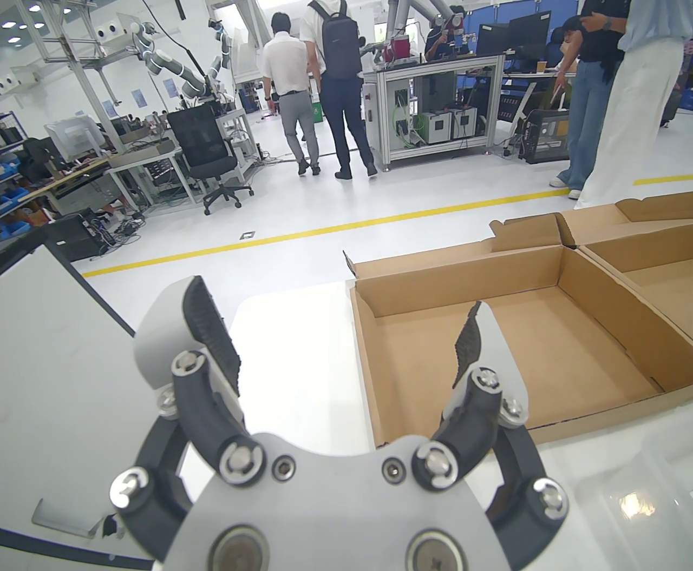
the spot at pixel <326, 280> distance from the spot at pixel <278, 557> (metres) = 1.62
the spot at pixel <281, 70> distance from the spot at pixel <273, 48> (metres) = 0.17
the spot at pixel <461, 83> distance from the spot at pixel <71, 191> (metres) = 4.85
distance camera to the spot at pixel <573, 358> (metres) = 0.29
